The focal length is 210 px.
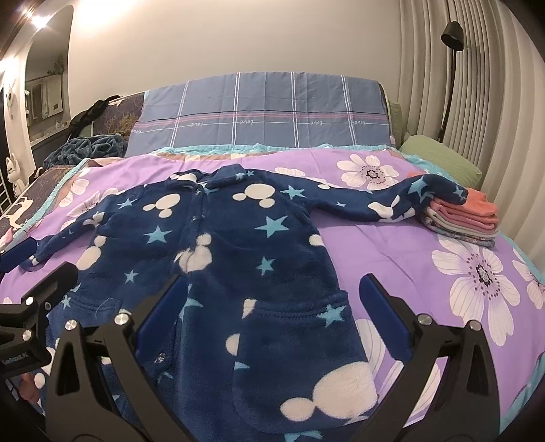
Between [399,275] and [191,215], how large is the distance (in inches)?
13.88

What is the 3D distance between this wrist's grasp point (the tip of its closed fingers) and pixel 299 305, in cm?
9.9

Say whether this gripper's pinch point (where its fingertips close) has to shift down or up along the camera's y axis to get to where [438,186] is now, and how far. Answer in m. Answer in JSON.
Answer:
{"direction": "up", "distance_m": 0.091}

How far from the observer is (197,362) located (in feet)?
0.513

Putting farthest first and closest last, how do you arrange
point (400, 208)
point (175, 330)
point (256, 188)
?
point (256, 188)
point (400, 208)
point (175, 330)

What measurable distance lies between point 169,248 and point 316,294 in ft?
0.748

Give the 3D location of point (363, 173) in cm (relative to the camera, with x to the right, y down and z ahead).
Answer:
(30.0, -13.9, 63.4)

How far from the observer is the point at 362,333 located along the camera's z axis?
7.30 inches

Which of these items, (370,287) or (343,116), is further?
(343,116)

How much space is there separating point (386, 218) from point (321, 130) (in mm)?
796

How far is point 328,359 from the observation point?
0.518ft

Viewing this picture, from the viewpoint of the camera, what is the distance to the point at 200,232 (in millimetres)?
322

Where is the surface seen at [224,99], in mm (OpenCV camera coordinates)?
(-250, -613, 958)

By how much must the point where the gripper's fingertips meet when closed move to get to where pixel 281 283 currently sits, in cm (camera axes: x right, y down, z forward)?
(0.9, 4.2, 10.8)

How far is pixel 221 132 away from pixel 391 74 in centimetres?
128.9

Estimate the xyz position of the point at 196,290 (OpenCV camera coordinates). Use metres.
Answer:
(-0.091, 0.089, 0.228)

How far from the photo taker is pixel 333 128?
3.281 ft

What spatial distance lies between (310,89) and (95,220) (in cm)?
113.9

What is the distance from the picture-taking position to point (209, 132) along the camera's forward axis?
3.053 feet

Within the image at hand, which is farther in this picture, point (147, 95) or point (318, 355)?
point (147, 95)

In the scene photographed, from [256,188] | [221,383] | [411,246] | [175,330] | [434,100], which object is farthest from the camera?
[434,100]

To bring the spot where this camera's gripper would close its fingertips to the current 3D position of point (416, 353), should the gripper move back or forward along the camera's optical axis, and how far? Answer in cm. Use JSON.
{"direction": "back", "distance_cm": 8.3}

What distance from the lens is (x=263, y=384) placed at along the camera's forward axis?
144mm

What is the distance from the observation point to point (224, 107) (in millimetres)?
954

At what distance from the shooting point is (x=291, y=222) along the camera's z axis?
0.336 meters

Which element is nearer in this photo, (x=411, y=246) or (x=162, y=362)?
(x=162, y=362)

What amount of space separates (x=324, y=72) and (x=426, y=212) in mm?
1187
